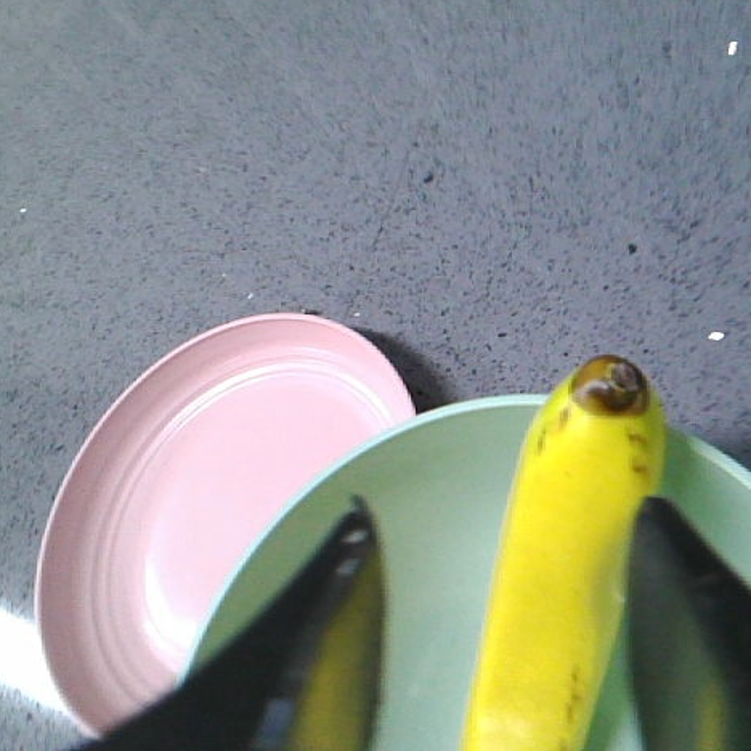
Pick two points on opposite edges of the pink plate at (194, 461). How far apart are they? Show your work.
Real size ≈ 19.3 cm
Edges: (45, 653), (339, 324)
Size in the image = √((339 − 45)² + (653 − 324)²) = 441 px
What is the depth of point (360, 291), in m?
0.408
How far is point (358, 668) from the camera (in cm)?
9.3
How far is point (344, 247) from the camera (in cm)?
42.9
